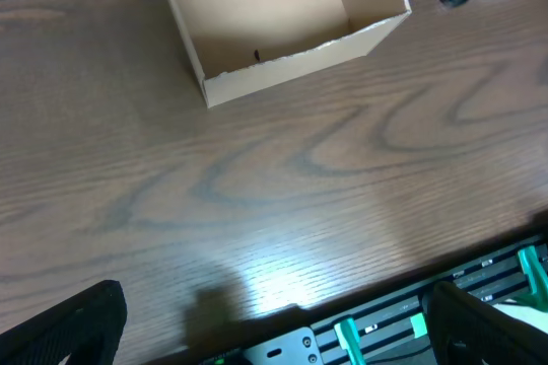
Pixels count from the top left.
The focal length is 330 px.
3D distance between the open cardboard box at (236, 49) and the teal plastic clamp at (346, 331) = 32.5cm
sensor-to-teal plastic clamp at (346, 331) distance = 34.8cm
